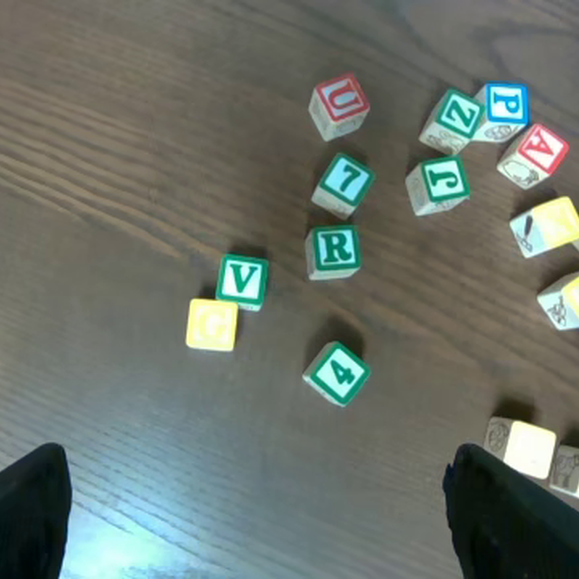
To fit around the yellow-faced cube located at 213,314, the fingers should spread 29 mm.
Measured across, the green-framed cube located at 242,287 comes to 30 mm.
The distance separating the green-framed cube located at 242,287 and the yellow-faced cube located at 213,314 is roughly 25 mm.
